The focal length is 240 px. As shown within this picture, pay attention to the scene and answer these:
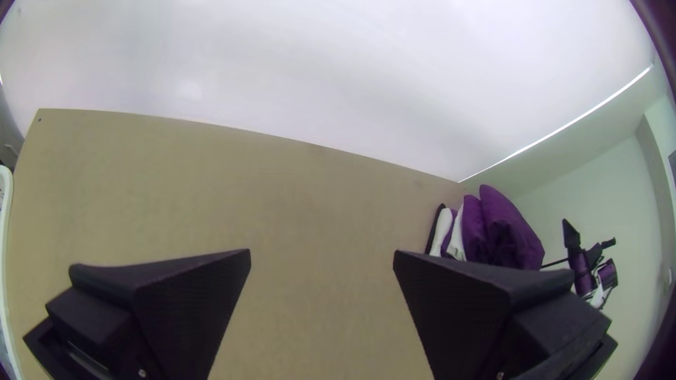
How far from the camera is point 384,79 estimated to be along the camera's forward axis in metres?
0.465

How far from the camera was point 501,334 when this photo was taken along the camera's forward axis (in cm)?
3.9

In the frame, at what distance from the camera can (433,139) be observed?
2.293 feet

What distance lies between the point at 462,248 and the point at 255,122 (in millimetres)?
561

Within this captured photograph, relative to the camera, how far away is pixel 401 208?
54.0cm

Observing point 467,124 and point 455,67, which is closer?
point 455,67

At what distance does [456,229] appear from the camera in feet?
1.635

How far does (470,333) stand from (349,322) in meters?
0.369

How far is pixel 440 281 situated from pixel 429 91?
1.825ft

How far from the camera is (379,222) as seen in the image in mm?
488

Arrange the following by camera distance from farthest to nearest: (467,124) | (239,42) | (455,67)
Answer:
(467,124) > (455,67) > (239,42)

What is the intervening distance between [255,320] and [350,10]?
500 millimetres

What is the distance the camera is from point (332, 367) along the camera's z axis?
0.325 meters

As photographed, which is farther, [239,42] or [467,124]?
[467,124]

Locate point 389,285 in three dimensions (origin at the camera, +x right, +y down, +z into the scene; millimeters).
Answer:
(136, 180, 443)

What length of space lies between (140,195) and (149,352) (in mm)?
324

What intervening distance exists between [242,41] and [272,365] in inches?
20.57

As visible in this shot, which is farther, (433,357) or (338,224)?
(338,224)

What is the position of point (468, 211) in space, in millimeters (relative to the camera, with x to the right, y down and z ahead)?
(347, 40, 495)

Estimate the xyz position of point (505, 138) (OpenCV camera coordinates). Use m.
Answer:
(0.698, -0.210, 0.709)

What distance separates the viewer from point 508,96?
497mm

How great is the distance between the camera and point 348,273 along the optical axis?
16.11 inches

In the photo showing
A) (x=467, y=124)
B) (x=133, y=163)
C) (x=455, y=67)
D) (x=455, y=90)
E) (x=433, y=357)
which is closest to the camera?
(x=433, y=357)
